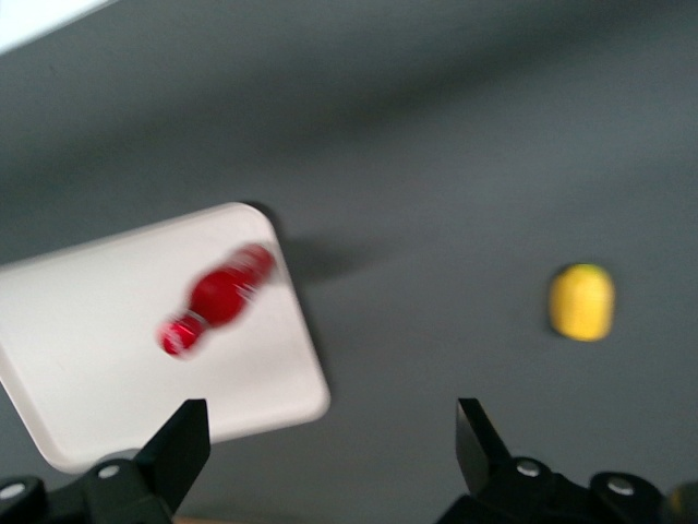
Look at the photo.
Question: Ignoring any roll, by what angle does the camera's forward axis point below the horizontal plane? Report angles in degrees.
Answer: 75 deg

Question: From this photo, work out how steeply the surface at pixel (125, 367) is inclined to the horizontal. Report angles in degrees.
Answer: 0 deg

